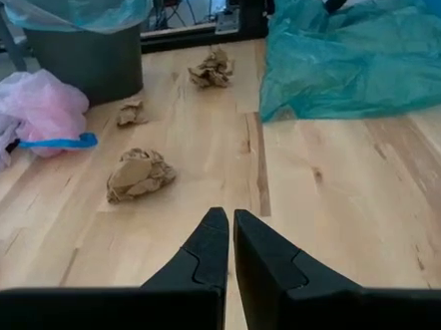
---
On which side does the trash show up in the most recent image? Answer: left
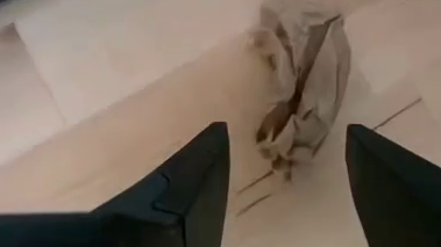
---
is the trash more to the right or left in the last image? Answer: right
